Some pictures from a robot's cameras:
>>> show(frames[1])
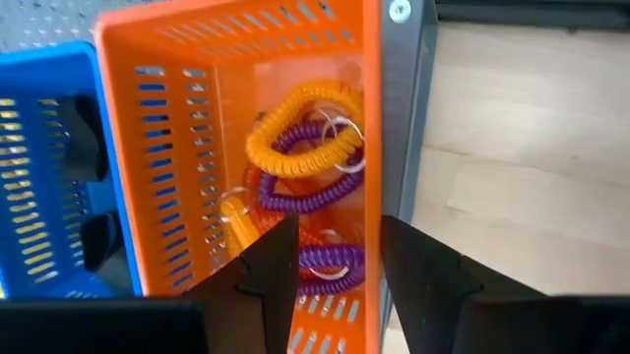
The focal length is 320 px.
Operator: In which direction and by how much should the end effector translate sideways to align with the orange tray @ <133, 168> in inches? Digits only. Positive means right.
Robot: -3.8
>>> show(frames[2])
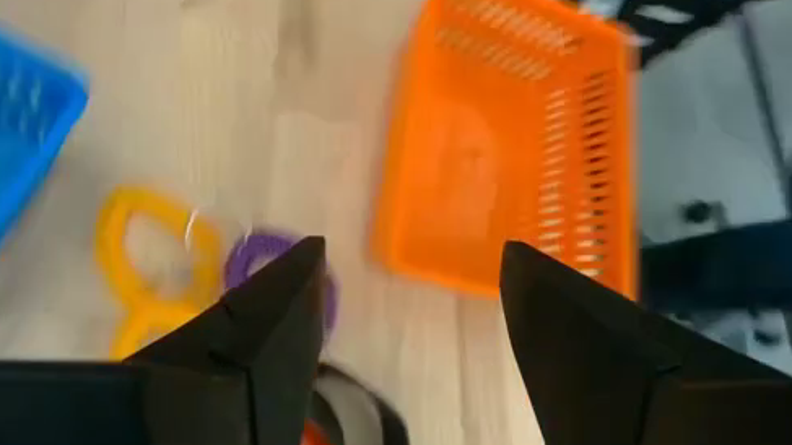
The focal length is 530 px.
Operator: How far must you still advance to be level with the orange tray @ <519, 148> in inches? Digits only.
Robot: 9.7
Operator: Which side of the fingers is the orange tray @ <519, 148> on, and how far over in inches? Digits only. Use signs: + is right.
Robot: 3.8
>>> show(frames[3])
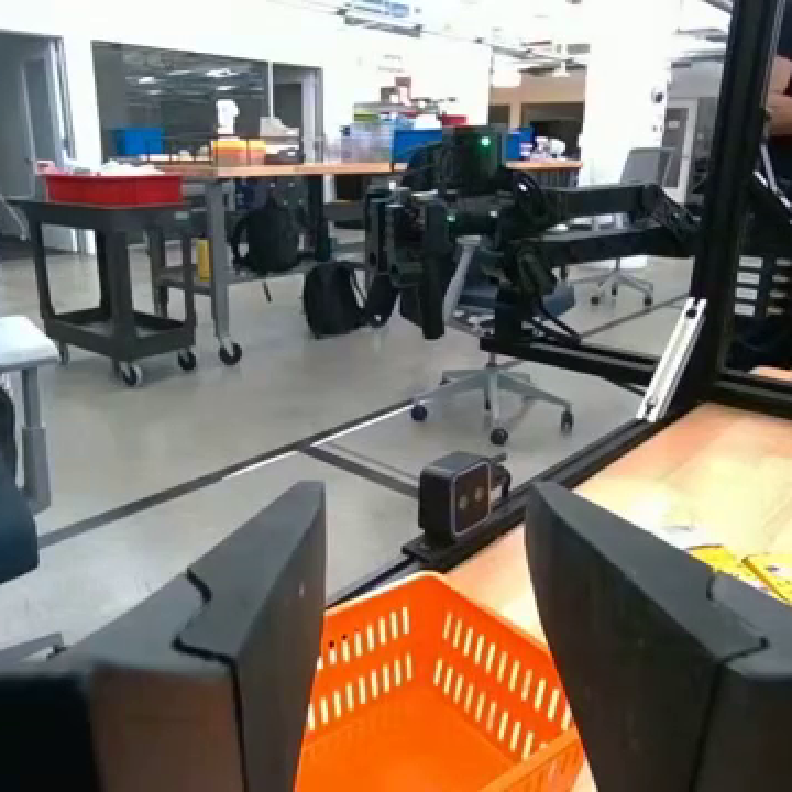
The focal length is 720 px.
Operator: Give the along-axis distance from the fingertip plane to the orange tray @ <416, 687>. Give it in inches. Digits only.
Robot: 6.6
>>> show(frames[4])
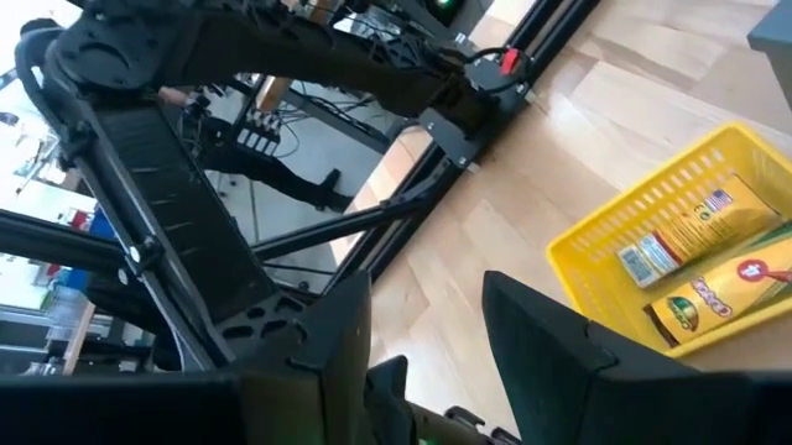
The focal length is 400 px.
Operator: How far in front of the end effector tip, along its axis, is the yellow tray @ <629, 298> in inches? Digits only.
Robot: 6.9
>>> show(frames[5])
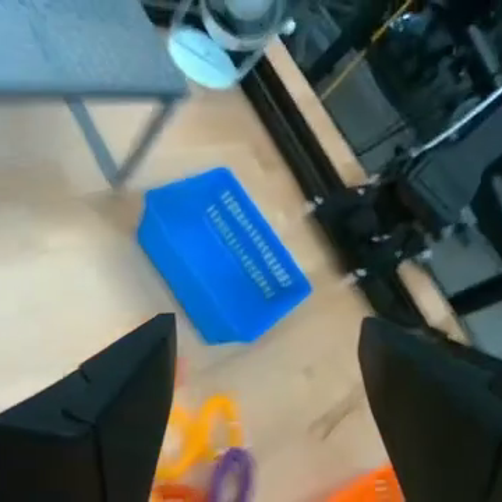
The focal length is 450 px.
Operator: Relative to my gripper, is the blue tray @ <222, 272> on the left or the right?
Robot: left
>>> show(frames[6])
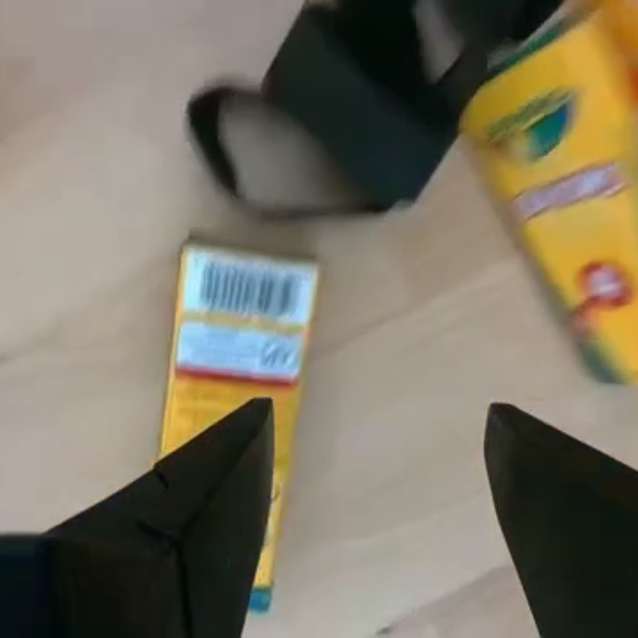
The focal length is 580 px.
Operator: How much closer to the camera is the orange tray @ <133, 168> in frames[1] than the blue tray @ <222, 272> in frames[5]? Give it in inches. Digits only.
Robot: 14.2
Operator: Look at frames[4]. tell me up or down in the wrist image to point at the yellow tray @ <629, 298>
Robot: down
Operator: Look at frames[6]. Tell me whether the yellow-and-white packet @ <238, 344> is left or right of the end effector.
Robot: left
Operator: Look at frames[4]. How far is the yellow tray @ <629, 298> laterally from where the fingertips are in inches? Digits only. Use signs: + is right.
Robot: 6.8
